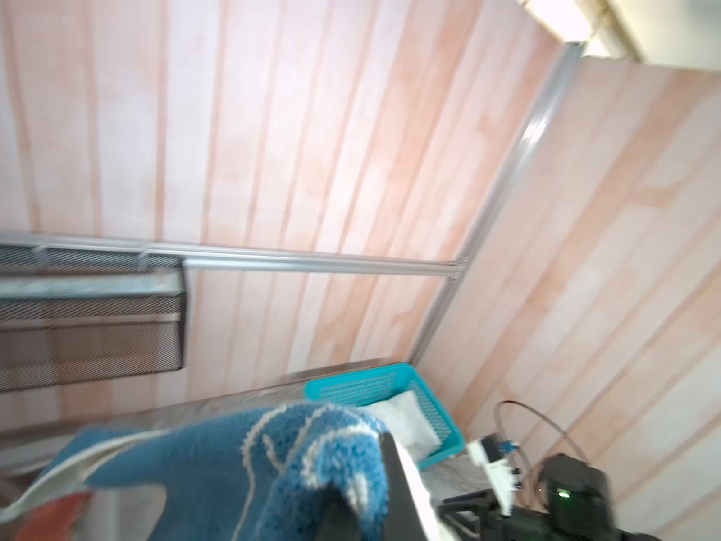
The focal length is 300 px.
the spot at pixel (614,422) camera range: 63.8 centimetres.
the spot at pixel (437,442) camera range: 73.5 centimetres.
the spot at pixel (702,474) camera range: 53.1 centimetres.
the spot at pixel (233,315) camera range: 65.9 centimetres.
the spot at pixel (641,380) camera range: 60.5 centimetres.
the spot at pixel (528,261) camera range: 79.2 centimetres.
